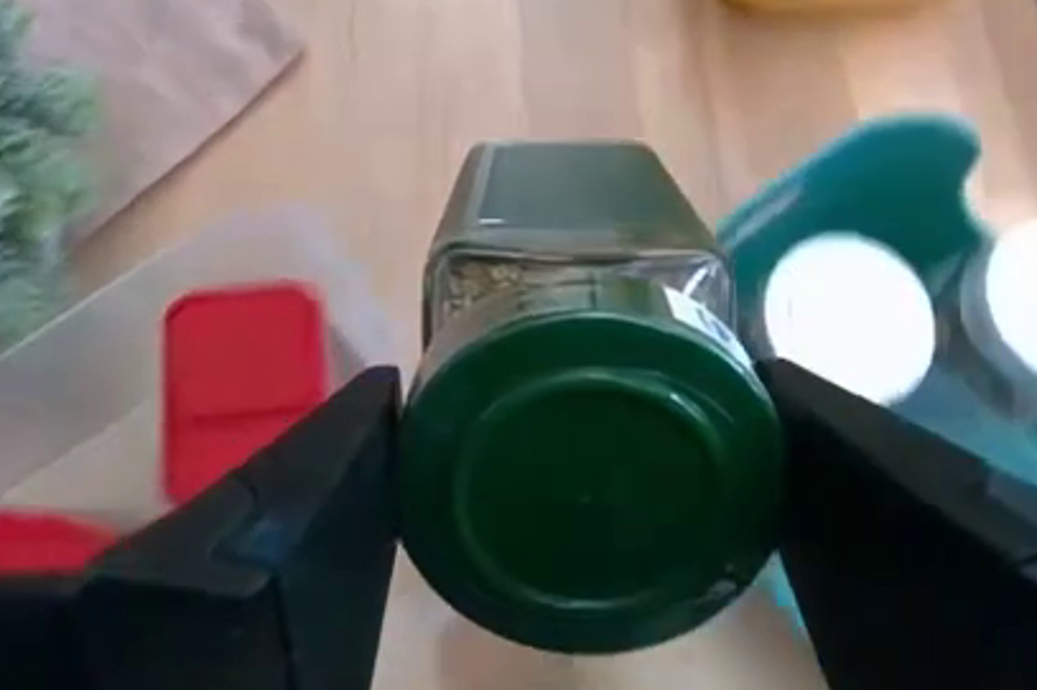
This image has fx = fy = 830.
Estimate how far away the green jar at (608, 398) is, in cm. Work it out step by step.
True size ≈ 4.0 cm
Edges: (408, 398), (768, 398)
Size in pixels = 768 − 408 = 360 px
Depth = focal length × true size / size in pixels = 830 × 4.0 / 360 = 9.2 cm
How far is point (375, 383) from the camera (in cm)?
10.1
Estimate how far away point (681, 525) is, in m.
0.092
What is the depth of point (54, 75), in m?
0.286
